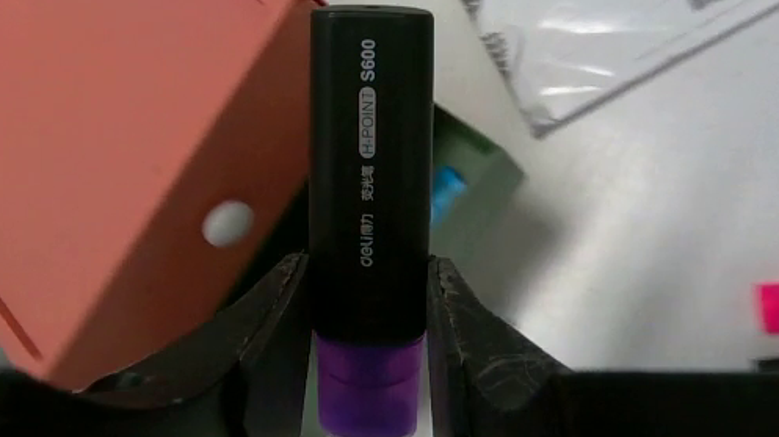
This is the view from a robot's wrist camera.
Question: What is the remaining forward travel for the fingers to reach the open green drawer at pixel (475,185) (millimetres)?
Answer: approximately 88 mm

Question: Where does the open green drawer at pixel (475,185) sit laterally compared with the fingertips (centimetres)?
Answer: 3.9 cm right

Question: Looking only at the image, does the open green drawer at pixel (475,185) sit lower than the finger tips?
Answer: no

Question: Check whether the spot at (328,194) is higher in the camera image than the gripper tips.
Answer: yes

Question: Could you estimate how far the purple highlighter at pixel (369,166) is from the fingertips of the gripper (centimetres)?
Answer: approximately 3.4 cm

